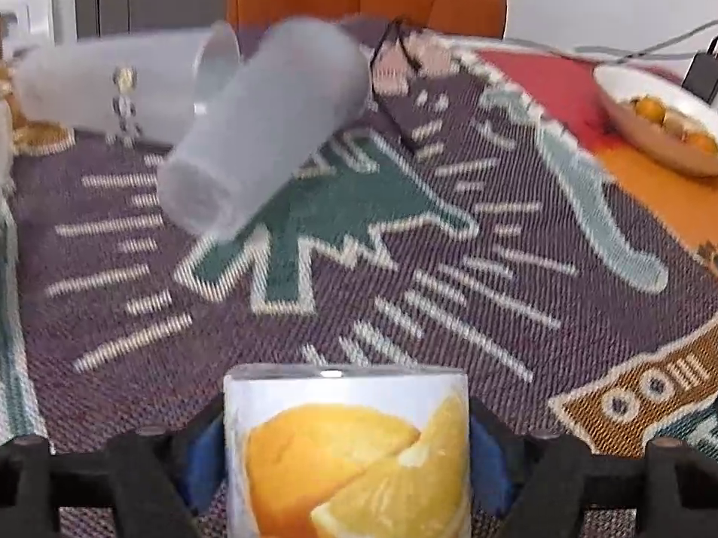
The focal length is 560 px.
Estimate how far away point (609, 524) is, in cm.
20.7
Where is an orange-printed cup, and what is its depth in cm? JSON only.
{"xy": [345, 463], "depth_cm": 10.4}
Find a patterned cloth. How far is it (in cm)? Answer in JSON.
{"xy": [496, 252], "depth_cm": 32.5}
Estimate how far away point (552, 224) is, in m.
0.357
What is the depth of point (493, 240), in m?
0.332
